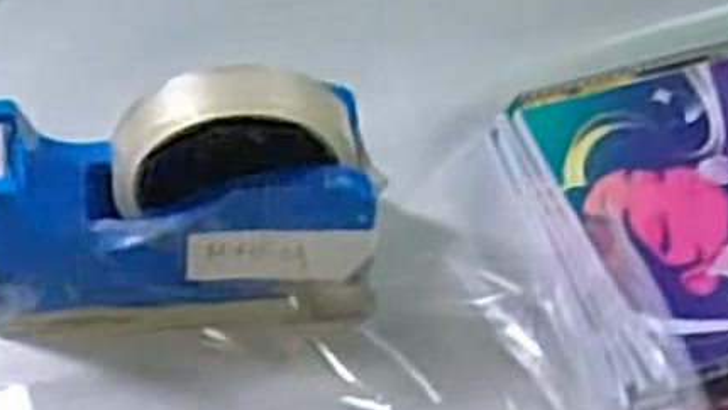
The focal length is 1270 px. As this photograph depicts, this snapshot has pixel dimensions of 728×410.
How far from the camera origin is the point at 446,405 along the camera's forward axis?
1.707ft

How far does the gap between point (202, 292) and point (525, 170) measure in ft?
0.51

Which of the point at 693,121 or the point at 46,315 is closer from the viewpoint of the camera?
the point at 46,315

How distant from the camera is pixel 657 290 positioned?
528 millimetres

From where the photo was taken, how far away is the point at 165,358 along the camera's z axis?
514 mm

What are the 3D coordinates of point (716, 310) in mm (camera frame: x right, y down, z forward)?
(146, 44, 524)

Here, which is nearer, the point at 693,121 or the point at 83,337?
the point at 83,337

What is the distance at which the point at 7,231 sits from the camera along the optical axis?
18.84 inches

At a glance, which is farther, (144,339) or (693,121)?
(693,121)

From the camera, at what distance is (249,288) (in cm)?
51.9

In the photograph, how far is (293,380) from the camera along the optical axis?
0.52 meters

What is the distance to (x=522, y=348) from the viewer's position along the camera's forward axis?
534 millimetres

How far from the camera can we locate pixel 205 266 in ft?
1.65

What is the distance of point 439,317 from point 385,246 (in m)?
0.04

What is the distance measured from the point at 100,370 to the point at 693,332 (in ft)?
0.79

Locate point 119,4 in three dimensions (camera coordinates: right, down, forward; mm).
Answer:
(-121, -99, 632)

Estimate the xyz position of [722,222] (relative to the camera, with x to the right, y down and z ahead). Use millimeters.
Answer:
(155, 8, 550)

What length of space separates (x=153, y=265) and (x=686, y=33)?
1.040 feet

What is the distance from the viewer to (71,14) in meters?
0.62

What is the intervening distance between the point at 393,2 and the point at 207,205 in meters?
0.20

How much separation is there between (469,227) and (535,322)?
0.06 meters
